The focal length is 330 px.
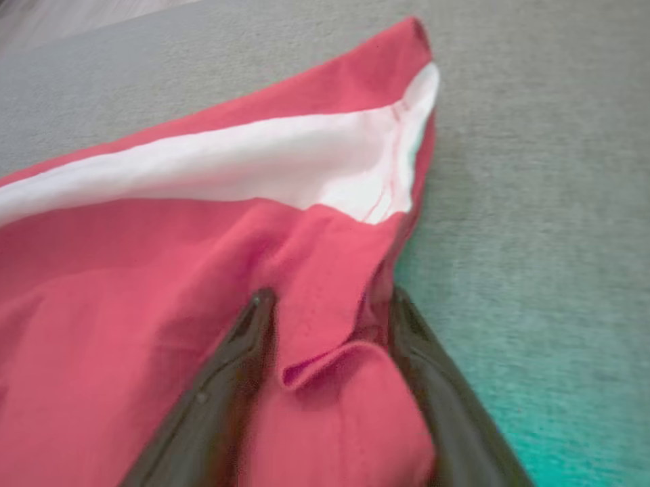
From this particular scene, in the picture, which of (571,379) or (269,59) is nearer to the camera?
(571,379)

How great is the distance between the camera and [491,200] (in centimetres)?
10.3

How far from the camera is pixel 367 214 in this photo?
0.337 feet

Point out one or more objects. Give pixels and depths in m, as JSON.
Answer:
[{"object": "red fabric", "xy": [329, 297], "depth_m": 0.089}]

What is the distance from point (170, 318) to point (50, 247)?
6.4cm

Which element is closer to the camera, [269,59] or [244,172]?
[244,172]

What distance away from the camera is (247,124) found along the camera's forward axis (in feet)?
0.37

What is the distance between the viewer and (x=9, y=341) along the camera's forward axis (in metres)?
0.12

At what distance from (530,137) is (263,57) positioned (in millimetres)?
127

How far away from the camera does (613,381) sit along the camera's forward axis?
0.08 m

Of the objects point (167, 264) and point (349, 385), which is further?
point (167, 264)

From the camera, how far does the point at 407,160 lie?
0.331 ft

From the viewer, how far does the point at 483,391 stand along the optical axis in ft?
0.27

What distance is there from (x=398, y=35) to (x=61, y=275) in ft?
0.48

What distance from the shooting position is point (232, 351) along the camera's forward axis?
0.08 m

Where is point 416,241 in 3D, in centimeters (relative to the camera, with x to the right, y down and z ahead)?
(2.8, 0.0, 10.4)

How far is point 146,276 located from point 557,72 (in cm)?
16.2

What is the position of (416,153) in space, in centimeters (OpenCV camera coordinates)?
(2.8, -2.7, 10.3)
